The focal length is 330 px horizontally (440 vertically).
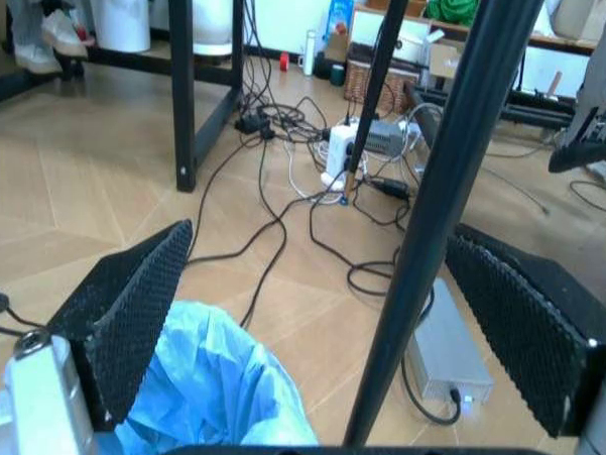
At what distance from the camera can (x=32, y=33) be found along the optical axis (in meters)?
1.326

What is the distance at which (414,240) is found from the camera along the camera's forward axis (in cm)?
33.7

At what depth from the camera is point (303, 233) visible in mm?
988

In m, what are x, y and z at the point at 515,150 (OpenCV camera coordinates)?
(1.172, -0.316, 1.822)

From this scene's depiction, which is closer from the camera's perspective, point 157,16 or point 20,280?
point 20,280

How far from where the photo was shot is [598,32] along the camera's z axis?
2.106 metres

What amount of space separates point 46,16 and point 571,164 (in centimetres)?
200.2

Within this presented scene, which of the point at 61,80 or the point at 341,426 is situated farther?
the point at 61,80

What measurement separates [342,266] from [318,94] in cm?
136.9

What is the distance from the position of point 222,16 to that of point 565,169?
1.949 m

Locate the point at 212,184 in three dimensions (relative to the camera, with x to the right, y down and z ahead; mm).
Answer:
(-308, -111, 1111)

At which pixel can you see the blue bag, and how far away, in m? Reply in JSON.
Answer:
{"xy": [205, 389], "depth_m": 0.375}

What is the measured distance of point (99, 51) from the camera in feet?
5.193

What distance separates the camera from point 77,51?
49.18 inches

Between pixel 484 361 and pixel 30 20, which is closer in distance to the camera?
pixel 484 361

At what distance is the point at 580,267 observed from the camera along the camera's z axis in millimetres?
1074

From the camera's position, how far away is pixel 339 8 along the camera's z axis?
2225 millimetres

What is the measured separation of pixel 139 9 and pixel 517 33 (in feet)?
7.831
